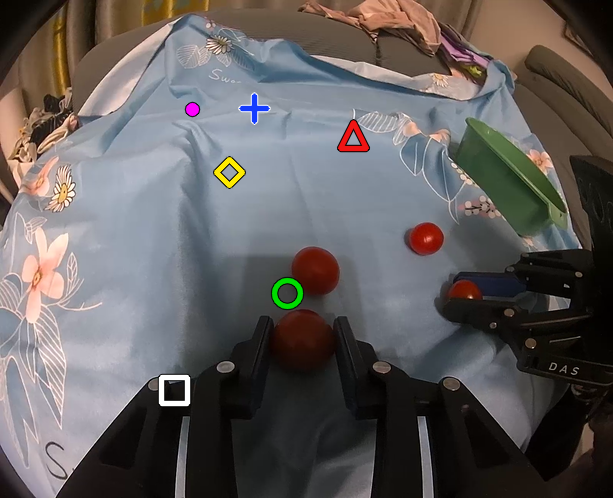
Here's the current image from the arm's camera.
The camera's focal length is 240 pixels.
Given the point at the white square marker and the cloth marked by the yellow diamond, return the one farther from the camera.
the cloth marked by the yellow diamond
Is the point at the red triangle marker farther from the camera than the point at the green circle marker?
yes
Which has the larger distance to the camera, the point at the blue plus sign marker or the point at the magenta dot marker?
the point at the magenta dot marker
